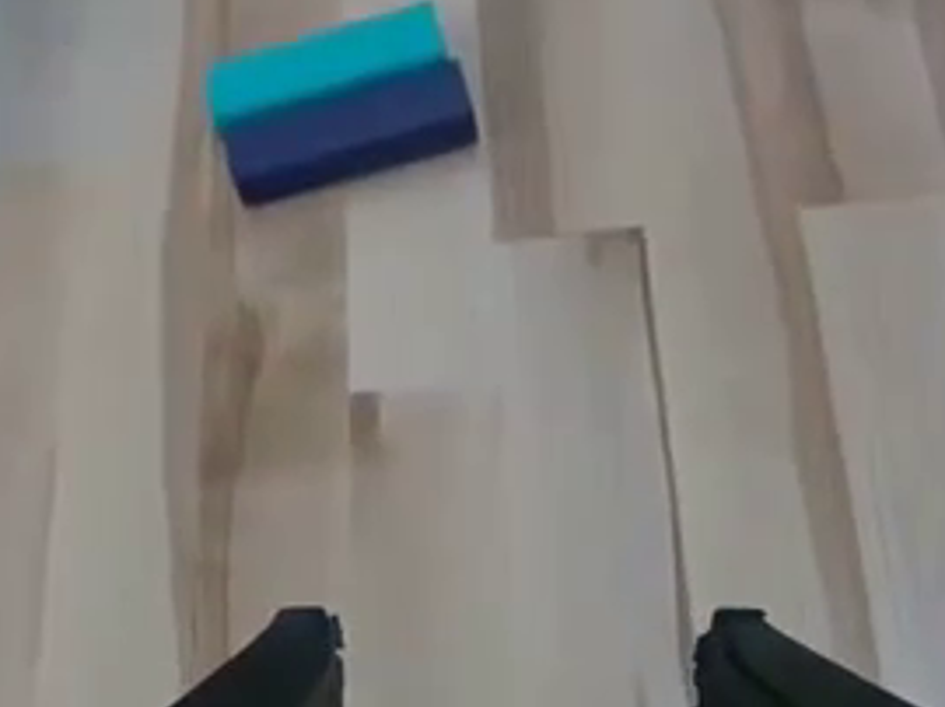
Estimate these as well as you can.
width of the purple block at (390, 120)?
2.7 centimeters
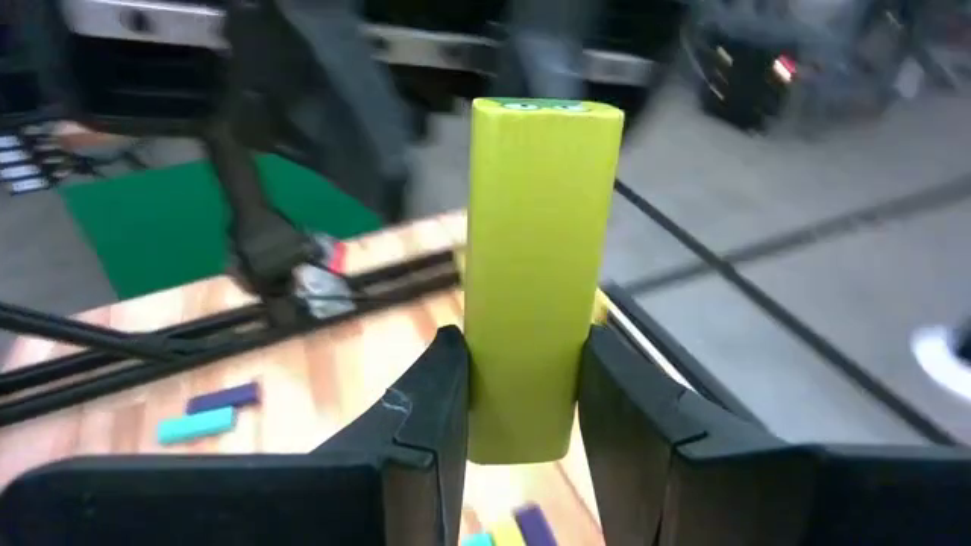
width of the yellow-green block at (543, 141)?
2.3 centimeters
